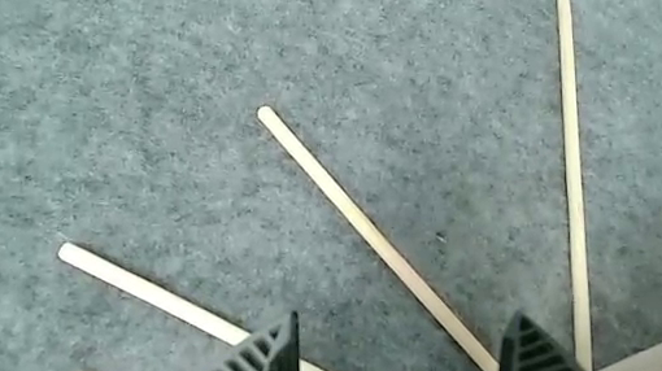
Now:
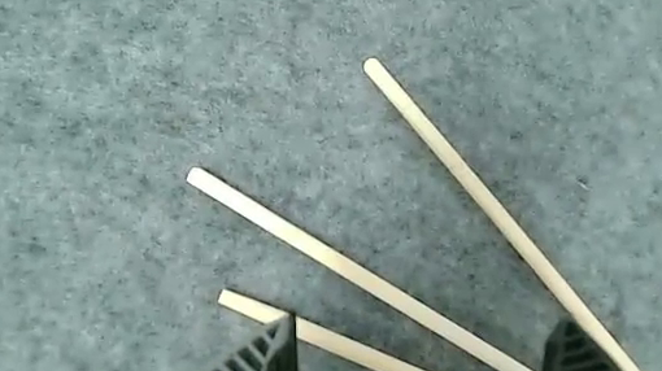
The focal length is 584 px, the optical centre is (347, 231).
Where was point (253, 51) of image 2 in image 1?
[107, 141]
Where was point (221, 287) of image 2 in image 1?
out of view
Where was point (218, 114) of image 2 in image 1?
[72, 203]
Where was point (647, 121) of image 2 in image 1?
[492, 175]
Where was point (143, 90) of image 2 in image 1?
out of view
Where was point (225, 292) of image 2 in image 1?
out of view
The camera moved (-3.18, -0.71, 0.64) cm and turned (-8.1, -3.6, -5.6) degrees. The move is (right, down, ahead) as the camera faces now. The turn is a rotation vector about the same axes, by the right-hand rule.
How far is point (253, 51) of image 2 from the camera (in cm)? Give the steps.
Match in image 1: (107, 141)
Lens distortion: small
With the camera's turn undone = (107, 141) rotated by (8.1, 3.6, 5.6) degrees = (155, 35)
Disparity in x = 155 − 253 = -98 px
Pixels from centre = 155 − 347 = -192 px
Depth = (focal length × move right − pixels from centre × move ahead) ÷ disparity = (584 × (-3.18) − (-192) × 0.64) ÷ (-98) = (-1857.12 − (-122.88)) ÷ (-98) = -1734.24 ÷ (-98) = 17.7 cm
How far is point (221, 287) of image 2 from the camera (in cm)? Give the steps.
Match in image 1: out of view, so can't triangulate
Depth by eye ≈ 16.9 cm
